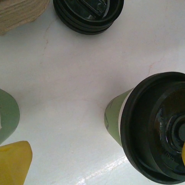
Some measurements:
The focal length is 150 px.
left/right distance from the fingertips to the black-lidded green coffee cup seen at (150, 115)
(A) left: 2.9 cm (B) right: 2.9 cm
(B)

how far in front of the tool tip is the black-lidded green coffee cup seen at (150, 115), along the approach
1.5 cm

